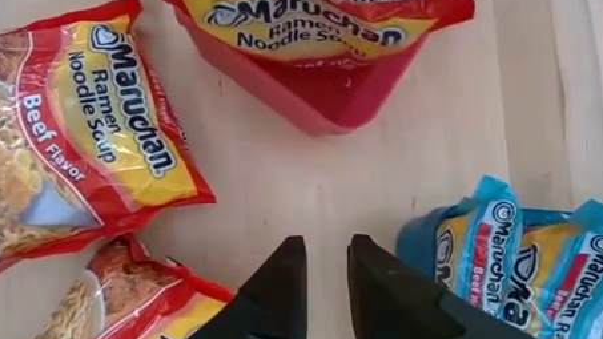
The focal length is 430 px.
Q1. Could you estimate how far the surface at 165,315 is from the camera? Use cm.
A1. As far as I can tell, the surface at 165,315 is 21.3cm from the camera.

Q2. Could you estimate how far the surface at 91,263 is from the camera? Use cm.
A2. As far as I can tell, the surface at 91,263 is 23.3cm from the camera.

Q3. Could you estimate how far the surface at 431,64 is from the camera? Use cm.
A3. As far as I can tell, the surface at 431,64 is 31.3cm from the camera.

Q4. Could you estimate how far the surface at 157,301 is from the camera? Use cm.
A4. As far as I can tell, the surface at 157,301 is 21.8cm from the camera.

Q5. Could you estimate how far the surface at 442,104 is from the camera? Use cm.
A5. As far as I can tell, the surface at 442,104 is 31.0cm from the camera.

Q6. Could you estimate how far the surface at 451,221 is from the camera? Use cm.
A6. As far as I can tell, the surface at 451,221 is 21.6cm from the camera.

